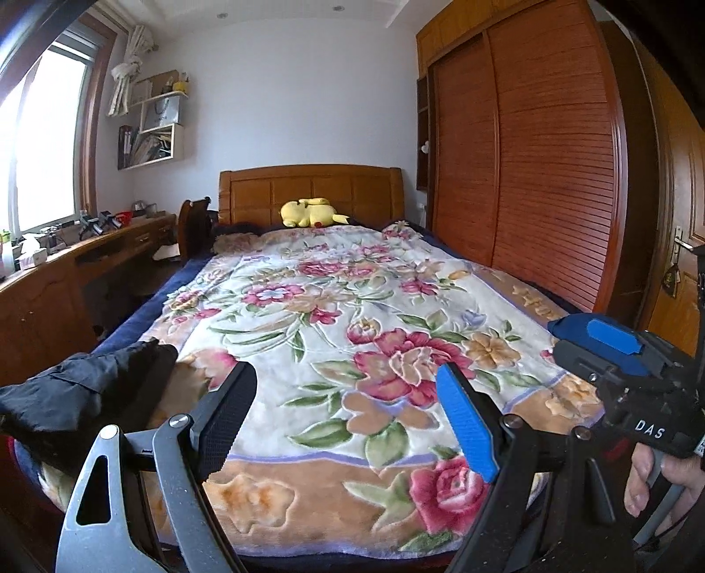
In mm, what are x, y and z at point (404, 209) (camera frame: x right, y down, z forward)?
(474, -687, 2075)

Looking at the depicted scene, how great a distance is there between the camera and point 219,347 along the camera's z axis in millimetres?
578

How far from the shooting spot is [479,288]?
0.841m

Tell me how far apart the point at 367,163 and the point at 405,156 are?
13.43 inches

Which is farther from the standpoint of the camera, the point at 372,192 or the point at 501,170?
the point at 372,192

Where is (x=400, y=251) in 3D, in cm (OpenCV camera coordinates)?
(28.3, -22.1, 135.6)

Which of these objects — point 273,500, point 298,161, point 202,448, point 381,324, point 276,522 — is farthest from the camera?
point 298,161

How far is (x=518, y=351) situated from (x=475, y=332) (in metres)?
0.134

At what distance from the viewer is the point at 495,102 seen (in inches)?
36.88

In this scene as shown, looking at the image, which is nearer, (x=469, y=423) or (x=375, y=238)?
(x=469, y=423)

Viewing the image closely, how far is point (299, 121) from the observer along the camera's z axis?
1729 mm

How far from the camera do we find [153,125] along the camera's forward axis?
4.274ft

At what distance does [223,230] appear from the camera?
64.29 inches

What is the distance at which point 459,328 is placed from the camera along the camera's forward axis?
26.46 inches

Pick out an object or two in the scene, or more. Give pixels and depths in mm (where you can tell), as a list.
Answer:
- wooden wardrobe (529,154): 827 mm
- yellow plush toy (311,213): 1761 mm
- wooden headboard (308,184): 1880 mm
- black garment (87,387)
- chair (194,224): 1275 mm
- floral blanket (352,309): 784 mm

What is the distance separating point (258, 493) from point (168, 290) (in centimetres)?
88.5

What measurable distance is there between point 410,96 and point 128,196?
95.28 inches

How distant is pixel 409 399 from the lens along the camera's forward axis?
1.450 feet
